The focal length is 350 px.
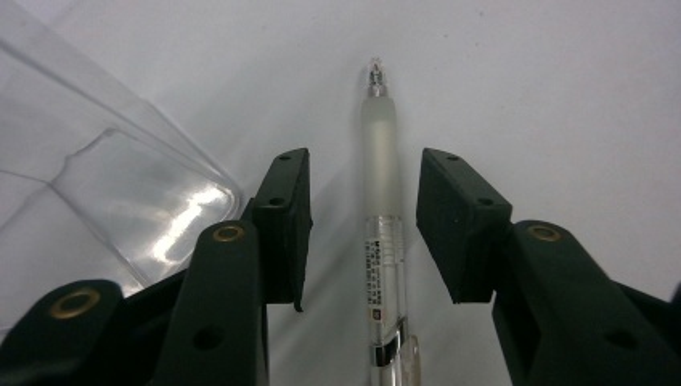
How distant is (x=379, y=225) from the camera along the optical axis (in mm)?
109

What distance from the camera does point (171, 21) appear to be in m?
0.133

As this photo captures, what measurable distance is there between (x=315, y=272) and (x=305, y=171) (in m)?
0.035

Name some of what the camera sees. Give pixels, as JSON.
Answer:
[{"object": "clear pen", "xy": [383, 217]}]

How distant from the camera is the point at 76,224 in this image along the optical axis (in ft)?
0.391

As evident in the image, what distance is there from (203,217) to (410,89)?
0.278ft

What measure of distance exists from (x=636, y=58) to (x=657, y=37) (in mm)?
11

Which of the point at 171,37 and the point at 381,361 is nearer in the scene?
the point at 381,361

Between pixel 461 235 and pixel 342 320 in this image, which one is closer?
pixel 461 235

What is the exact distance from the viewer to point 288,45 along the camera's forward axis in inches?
5.10

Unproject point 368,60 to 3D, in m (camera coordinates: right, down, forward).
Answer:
(0.010, -0.049, 0.127)

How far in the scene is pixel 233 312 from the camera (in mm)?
54

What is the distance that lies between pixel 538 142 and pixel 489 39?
1.65 inches

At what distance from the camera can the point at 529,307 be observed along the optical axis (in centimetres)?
6.5

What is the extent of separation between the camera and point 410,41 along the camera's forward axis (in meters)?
0.128

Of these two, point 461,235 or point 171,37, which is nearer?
point 461,235

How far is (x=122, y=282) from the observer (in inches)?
4.50

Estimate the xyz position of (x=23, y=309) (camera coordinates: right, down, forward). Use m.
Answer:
(-0.105, 0.038, 0.115)
